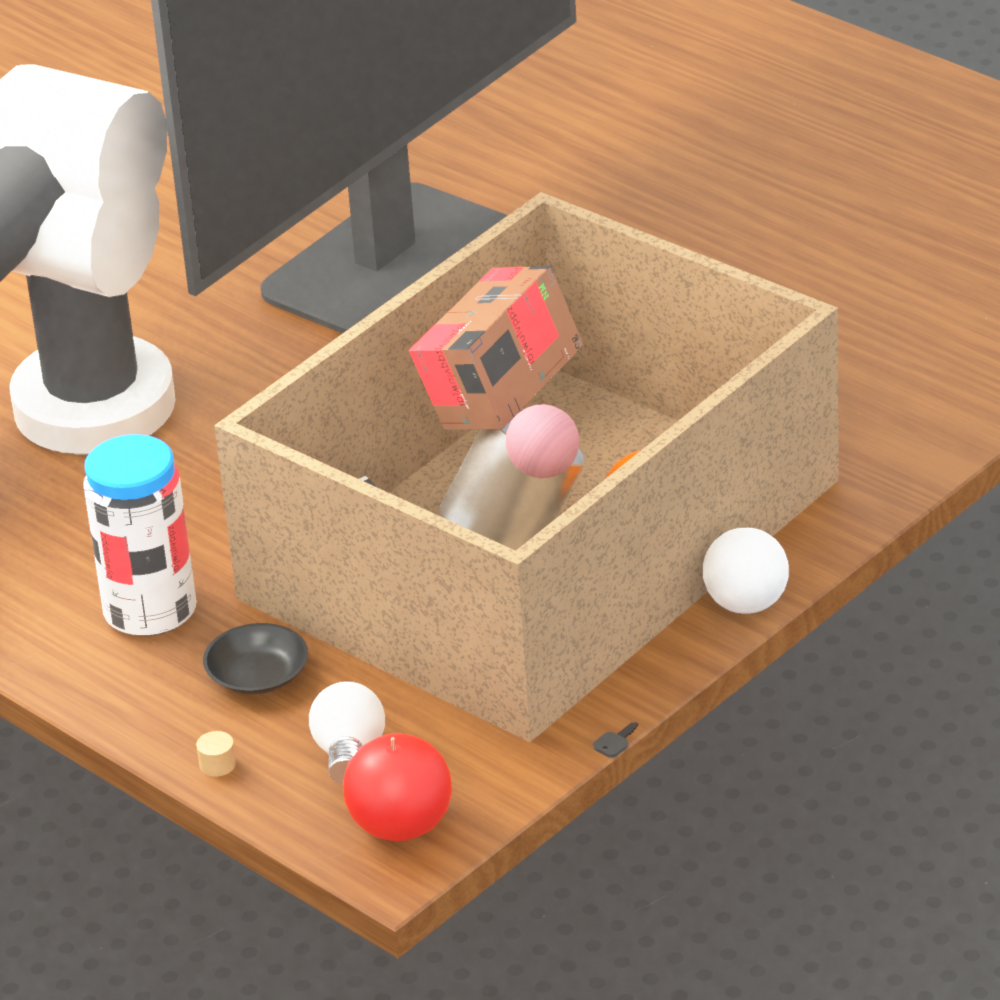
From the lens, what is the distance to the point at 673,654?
294.4 centimetres

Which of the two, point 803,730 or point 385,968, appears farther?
point 803,730

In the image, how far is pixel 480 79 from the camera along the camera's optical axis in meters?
3.386

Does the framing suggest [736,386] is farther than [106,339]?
No

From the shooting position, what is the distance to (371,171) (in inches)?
130.59

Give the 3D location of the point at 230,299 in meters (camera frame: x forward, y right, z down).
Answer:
(3.371, -0.238, -0.177)

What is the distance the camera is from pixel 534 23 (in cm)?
342.6

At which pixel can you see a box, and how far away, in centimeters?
(496, 348), 296.2 centimeters

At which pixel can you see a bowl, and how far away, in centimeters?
(255, 658), 296.3 centimeters

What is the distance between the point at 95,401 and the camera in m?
3.197

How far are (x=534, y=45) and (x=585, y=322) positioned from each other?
0.358 meters

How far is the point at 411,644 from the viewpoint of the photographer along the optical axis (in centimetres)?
290.7

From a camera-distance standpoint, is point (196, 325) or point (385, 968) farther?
point (385, 968)

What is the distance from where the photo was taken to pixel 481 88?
3393 mm

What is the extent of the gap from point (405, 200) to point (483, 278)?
355 mm

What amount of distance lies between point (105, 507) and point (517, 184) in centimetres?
71.9

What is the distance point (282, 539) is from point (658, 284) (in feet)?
1.304

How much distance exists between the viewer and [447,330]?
2.978 m

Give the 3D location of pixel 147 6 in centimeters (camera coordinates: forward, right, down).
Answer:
(379.7, -35.0, -49.0)
